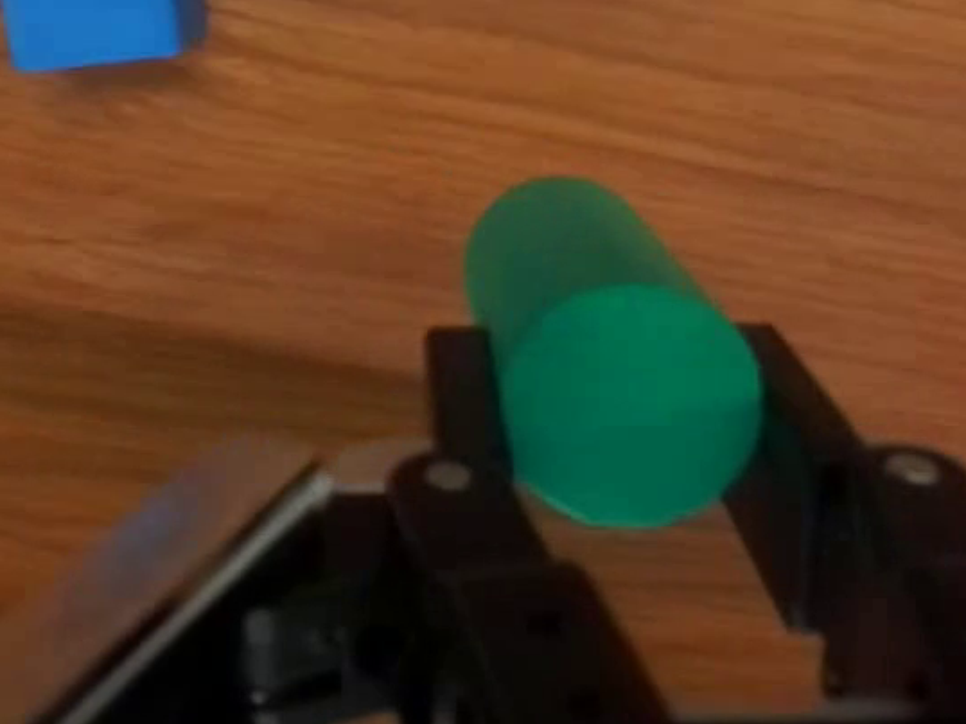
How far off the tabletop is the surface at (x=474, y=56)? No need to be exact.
0 in.

